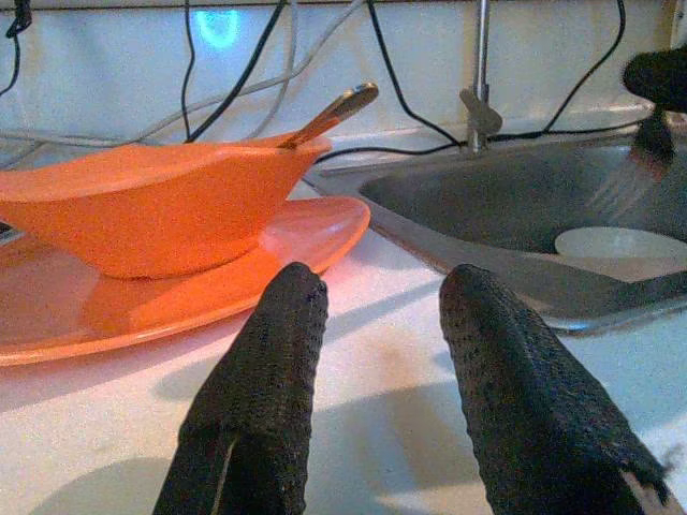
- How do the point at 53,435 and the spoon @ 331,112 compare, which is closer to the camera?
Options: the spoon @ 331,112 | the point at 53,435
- the point at 53,435
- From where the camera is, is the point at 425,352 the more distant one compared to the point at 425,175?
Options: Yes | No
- No
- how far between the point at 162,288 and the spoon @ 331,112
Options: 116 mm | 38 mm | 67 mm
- 116 mm
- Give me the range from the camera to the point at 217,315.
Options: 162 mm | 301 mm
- 162 mm
